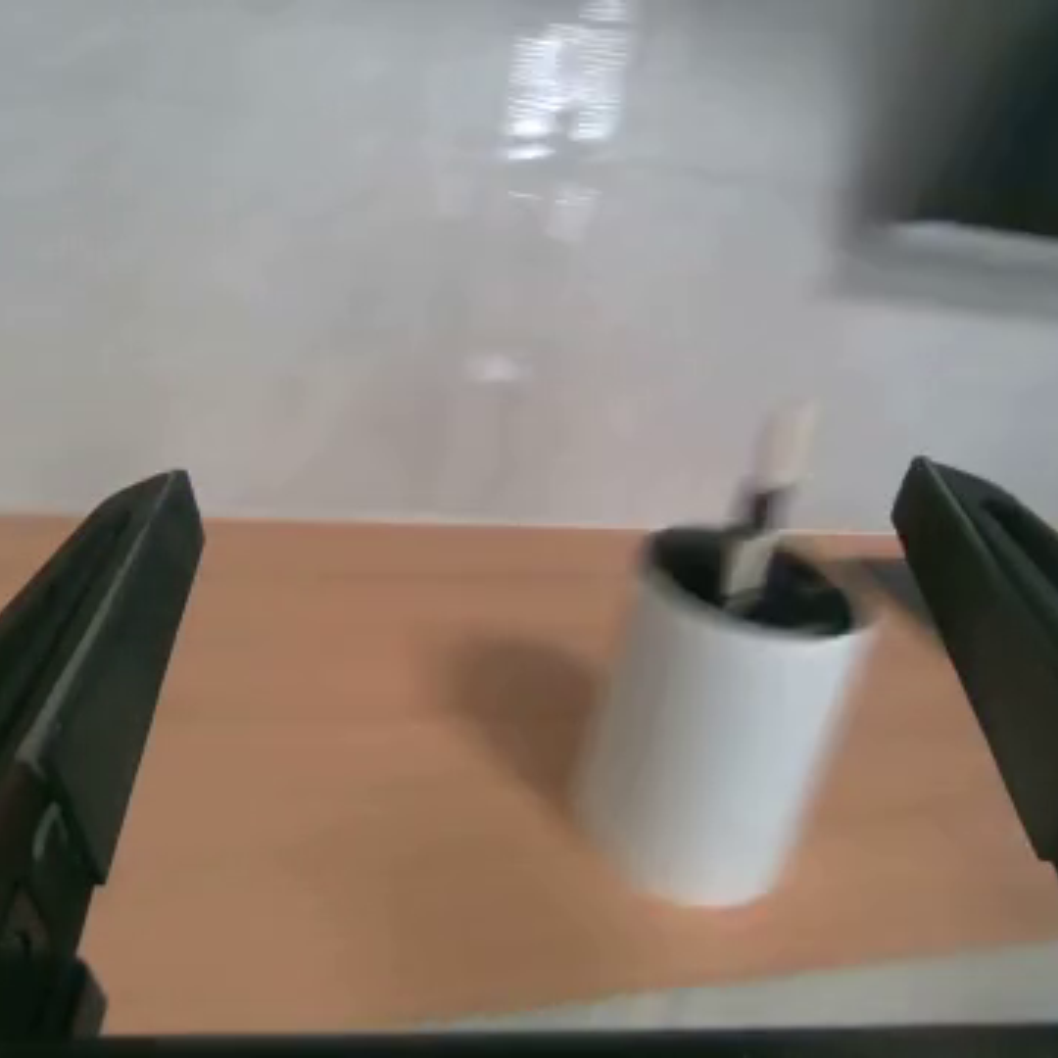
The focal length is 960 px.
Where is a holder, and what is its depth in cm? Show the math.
Location: (721, 736)
Opposite edges: (605, 687), (828, 754)
Apparent size = √((828 − 605)² + (754 − 687)²) = 233 px
Real size ≈ 13.6 cm
Depth = focal length × real size / apparent size = 960 × 13.6 / 233 = 56.0 cm
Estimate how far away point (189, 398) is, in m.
0.947
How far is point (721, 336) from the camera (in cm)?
106.1
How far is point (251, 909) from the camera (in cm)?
53.8
